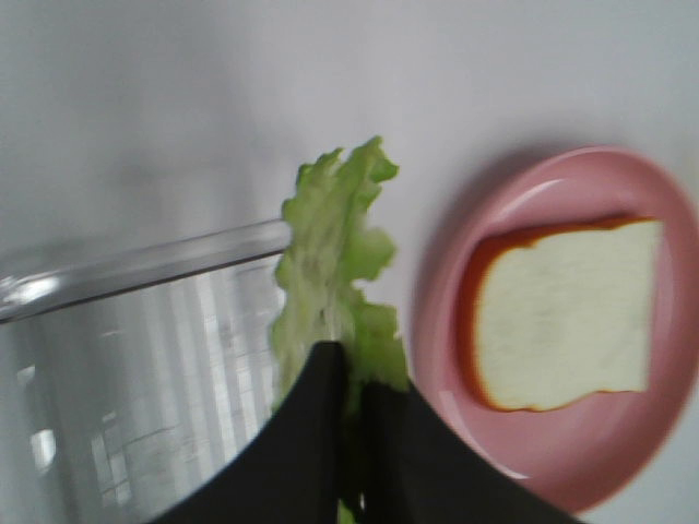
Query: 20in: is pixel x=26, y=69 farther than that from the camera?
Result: nope
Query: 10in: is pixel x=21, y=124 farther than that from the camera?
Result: nope
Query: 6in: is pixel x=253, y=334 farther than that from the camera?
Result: yep
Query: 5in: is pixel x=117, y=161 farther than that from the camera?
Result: yep
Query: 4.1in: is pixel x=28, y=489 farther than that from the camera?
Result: yep
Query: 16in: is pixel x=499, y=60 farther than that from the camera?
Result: nope
